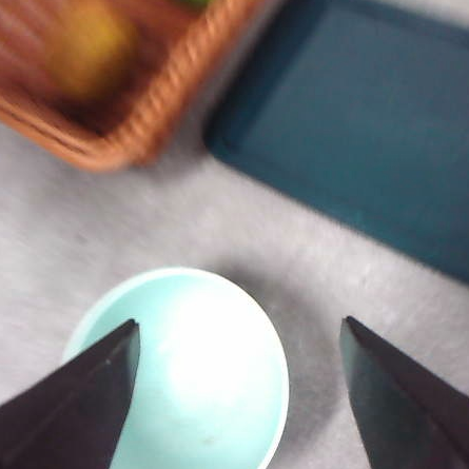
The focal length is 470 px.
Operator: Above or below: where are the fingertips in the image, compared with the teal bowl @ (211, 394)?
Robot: above
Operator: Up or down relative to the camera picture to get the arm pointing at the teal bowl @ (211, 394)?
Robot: down
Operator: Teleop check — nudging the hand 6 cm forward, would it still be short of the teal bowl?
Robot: yes
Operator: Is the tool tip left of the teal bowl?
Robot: no
